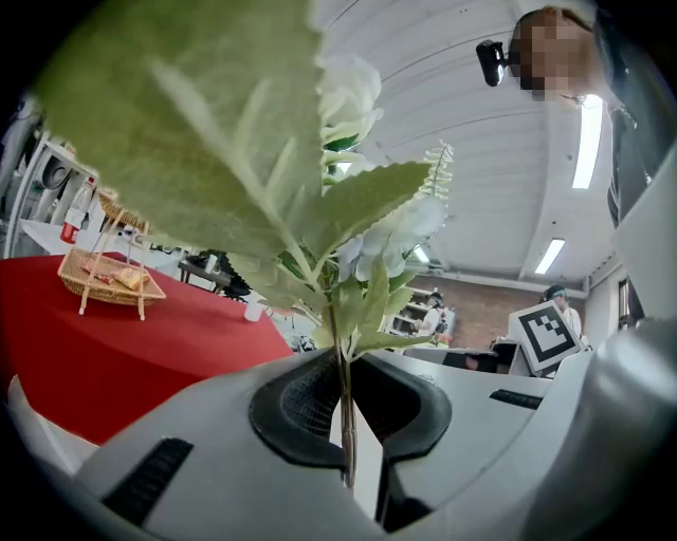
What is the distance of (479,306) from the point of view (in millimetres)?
3291

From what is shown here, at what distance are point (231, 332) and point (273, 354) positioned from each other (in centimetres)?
15.2

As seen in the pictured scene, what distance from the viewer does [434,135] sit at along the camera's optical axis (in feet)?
4.265

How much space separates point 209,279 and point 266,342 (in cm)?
164.5

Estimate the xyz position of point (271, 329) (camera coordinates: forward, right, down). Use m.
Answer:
(0.605, -0.291, 0.244)

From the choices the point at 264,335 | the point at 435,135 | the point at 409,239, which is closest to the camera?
the point at 409,239

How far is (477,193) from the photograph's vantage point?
1.725 meters

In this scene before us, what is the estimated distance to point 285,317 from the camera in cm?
350.5

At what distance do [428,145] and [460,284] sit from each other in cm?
373.4

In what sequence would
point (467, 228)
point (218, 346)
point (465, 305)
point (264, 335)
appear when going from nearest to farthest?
point (218, 346) < point (264, 335) < point (467, 228) < point (465, 305)

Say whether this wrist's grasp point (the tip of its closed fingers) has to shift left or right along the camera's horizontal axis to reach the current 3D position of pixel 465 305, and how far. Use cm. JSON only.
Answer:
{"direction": "right", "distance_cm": 323.2}

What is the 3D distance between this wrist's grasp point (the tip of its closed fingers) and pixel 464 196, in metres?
2.773

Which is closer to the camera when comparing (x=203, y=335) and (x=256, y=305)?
(x=203, y=335)

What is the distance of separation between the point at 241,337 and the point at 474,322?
4.741 metres

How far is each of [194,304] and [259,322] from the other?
264mm

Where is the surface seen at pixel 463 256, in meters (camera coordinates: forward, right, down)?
(3.361, 2.995, -0.342)

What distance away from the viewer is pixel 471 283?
11.896 ft

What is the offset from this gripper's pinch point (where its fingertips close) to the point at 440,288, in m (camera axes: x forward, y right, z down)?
(3.947, 2.763, 0.479)

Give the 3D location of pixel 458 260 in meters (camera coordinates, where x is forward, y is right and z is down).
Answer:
(3.644, 3.059, -0.254)

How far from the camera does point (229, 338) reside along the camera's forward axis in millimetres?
376

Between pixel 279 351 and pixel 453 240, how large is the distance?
3.743 metres

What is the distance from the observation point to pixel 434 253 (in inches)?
139.30

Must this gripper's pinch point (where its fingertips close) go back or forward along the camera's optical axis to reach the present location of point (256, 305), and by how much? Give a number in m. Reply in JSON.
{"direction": "forward", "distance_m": 0.477}

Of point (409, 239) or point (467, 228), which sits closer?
point (409, 239)

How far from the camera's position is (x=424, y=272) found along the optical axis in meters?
4.420

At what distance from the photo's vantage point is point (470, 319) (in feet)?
10.907

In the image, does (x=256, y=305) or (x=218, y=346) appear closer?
(x=218, y=346)
